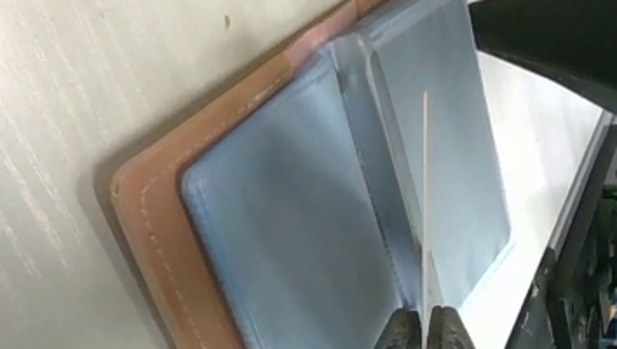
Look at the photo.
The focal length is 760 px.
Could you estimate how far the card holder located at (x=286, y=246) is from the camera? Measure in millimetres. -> 169 mm
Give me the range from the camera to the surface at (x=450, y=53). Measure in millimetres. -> 223 mm
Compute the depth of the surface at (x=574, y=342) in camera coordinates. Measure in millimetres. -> 360 mm
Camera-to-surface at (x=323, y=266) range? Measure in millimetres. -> 180 mm
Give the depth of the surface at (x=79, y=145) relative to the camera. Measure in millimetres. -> 133 mm
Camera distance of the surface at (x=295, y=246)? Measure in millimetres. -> 172 mm
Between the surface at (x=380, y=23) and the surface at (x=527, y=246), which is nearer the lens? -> the surface at (x=380, y=23)
